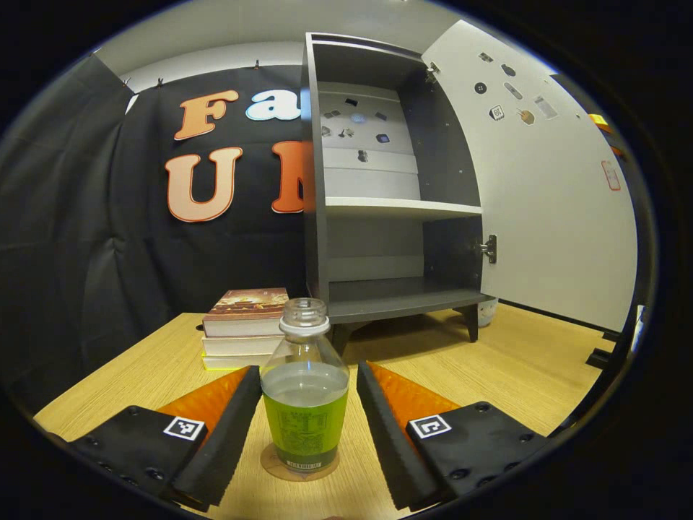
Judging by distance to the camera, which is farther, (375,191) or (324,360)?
(375,191)

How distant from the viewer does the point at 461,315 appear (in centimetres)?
65.3

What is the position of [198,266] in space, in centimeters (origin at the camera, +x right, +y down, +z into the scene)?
(-55.0, 2.6, 73.8)

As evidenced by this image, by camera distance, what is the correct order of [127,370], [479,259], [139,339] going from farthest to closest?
[139,339] > [479,259] > [127,370]

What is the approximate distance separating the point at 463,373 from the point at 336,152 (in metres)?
0.734

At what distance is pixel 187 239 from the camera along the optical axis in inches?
27.78

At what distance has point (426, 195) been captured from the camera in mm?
706

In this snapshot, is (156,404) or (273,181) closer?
(156,404)

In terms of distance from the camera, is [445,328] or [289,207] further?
[289,207]

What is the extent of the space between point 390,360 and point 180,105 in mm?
1336

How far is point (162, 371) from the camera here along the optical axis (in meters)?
0.298

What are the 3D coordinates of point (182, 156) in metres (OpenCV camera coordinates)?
(-0.612, -0.471, 0.640)

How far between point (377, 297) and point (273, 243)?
1.500 feet

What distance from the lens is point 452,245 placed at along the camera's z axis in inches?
23.17

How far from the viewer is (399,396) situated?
3.98 inches

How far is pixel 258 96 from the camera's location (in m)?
0.724

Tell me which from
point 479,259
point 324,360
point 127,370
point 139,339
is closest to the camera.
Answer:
point 324,360

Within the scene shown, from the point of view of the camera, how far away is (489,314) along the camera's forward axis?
542 mm

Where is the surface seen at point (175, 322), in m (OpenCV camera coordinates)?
(-0.549, 0.238, 0.577)

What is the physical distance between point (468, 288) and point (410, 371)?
0.273m

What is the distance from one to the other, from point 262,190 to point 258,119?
14.57 inches

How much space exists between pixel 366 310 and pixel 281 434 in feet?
0.949

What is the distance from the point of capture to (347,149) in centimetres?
66.4
